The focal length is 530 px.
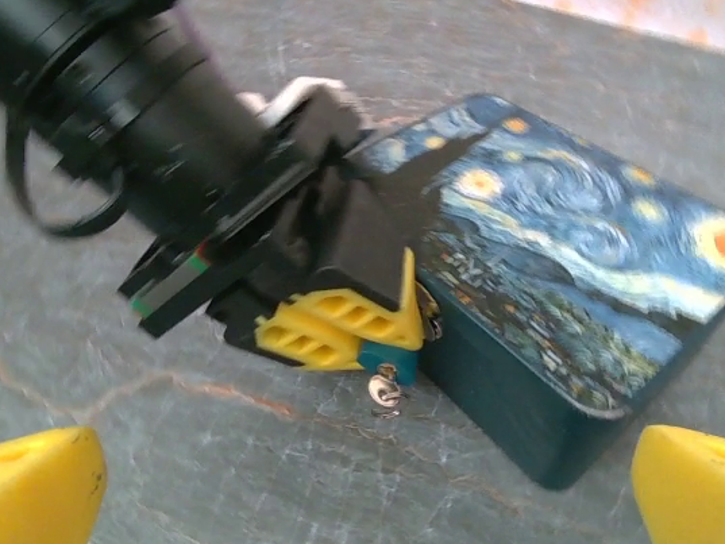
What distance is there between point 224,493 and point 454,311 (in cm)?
13.1

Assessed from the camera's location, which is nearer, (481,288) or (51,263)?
(481,288)

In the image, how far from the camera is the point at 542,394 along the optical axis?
19.1 centimetres

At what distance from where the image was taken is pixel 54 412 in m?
0.269

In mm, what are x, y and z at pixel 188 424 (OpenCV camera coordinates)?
(-85, 74, 260)

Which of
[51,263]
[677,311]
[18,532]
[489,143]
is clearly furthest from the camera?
[51,263]

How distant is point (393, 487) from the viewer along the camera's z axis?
0.773 feet

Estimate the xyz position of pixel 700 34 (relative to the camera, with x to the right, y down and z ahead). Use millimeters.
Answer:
(332, -234, 503)

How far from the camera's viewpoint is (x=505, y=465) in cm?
24.0

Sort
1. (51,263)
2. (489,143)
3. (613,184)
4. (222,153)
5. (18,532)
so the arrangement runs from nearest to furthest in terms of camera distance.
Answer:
(18,532) < (222,153) < (613,184) < (489,143) < (51,263)

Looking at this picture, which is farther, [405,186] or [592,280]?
[405,186]

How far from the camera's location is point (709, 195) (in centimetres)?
34.9

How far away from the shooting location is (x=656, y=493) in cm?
8.9

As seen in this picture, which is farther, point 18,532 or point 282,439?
point 282,439

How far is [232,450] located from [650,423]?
0.197 metres

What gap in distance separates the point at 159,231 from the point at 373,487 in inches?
5.69

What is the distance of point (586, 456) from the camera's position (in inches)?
8.09

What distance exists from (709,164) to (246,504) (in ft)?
1.232

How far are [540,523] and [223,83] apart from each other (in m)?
0.212

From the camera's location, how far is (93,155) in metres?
0.155

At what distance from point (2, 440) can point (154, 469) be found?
0.266 feet

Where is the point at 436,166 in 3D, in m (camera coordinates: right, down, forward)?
(0.037, -0.053, 0.263)

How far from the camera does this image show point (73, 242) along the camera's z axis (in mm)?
351
